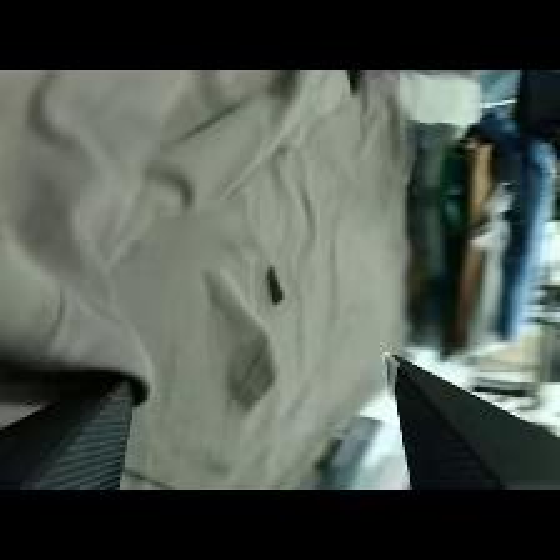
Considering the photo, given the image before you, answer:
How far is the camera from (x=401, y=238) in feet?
2.595

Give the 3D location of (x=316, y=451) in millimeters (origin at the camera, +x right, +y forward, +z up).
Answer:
(55, 591, -159)

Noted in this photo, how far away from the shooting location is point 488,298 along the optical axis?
904 mm

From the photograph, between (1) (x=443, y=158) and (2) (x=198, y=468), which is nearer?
(2) (x=198, y=468)

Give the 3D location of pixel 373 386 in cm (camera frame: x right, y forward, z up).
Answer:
(13.8, 73.5, -11.8)

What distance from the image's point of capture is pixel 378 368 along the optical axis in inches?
29.51

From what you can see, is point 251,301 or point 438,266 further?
point 438,266

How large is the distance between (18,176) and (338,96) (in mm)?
383

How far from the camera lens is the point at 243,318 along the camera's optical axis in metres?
0.448

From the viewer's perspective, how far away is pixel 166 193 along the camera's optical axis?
0.353m

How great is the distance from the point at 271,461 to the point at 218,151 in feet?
0.862

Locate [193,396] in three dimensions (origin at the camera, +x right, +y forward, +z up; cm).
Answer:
(-4.4, 39.7, -7.0)

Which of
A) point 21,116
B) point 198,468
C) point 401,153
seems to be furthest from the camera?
point 401,153

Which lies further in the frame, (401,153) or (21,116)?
(401,153)

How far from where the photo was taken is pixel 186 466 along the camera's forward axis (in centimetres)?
39.5

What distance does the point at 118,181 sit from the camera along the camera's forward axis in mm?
315

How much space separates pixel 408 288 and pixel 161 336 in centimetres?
55.1

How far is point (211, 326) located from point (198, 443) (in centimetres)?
8.0

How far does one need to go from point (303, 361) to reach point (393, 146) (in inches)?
12.86

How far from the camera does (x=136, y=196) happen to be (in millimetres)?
329

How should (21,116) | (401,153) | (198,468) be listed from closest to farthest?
(21,116)
(198,468)
(401,153)

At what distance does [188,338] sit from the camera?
387 millimetres

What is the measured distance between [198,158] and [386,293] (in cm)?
43.4
